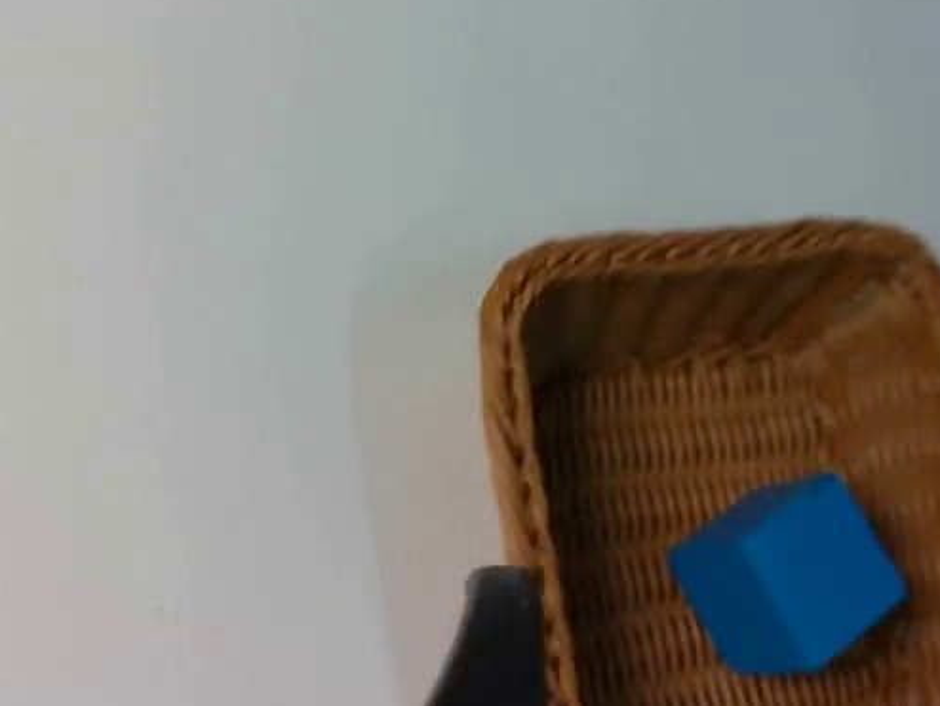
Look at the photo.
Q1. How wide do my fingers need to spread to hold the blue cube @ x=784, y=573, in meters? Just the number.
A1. 0.071

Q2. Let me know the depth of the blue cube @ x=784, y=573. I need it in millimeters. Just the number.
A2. 398

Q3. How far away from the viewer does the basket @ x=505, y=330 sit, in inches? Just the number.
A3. 15.2

